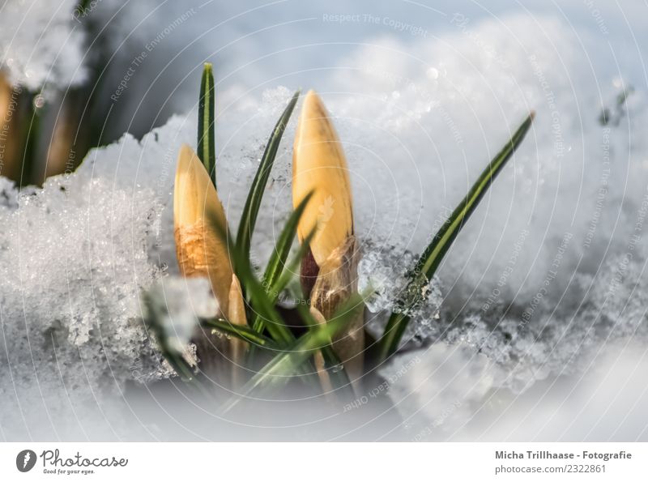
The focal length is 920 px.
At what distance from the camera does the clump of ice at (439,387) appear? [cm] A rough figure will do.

15 cm

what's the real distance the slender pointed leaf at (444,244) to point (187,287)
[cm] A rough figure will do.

4 cm

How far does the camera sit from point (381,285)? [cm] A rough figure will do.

15 cm

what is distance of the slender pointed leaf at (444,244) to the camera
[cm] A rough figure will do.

15 cm

